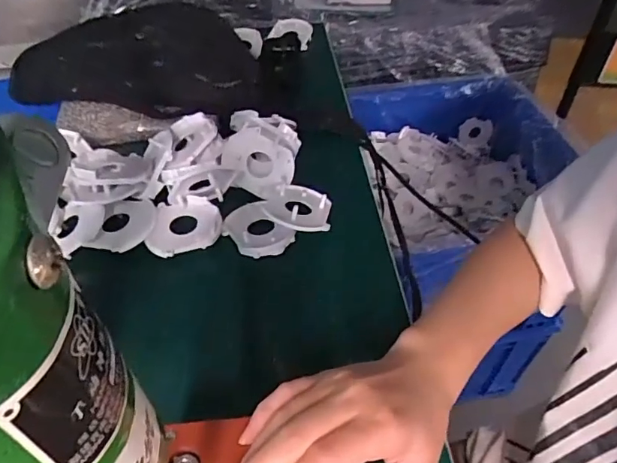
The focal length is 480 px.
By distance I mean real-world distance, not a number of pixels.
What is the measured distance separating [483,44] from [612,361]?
96.8 cm

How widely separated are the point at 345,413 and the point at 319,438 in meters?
0.018

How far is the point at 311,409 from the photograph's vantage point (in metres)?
0.241

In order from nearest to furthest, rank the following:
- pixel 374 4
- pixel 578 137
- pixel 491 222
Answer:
pixel 491 222
pixel 374 4
pixel 578 137

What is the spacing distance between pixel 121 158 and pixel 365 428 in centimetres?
36.5

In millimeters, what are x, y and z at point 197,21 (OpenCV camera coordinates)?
(-132, -249, 571)

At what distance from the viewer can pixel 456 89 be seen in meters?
0.961

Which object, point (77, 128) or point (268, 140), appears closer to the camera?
point (268, 140)

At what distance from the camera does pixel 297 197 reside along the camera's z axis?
459mm

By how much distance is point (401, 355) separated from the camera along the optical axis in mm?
290

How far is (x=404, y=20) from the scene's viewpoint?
107.8cm

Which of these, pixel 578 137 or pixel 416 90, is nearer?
pixel 416 90

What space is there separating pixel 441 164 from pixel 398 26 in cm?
34.7

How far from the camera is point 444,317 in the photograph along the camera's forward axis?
0.330 m

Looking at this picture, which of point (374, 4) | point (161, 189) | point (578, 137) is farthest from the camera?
point (578, 137)

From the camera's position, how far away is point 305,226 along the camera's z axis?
0.420 meters

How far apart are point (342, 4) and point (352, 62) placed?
127mm

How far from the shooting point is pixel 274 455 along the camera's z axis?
0.225 metres

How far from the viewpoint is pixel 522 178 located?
93.4 centimetres

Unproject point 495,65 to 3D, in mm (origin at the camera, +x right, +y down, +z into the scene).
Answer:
(439, -390, 1133)

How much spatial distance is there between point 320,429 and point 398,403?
1.73 inches

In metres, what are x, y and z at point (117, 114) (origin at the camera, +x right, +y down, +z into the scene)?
(-0.210, -0.129, 0.530)

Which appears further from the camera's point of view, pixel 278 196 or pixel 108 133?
pixel 108 133
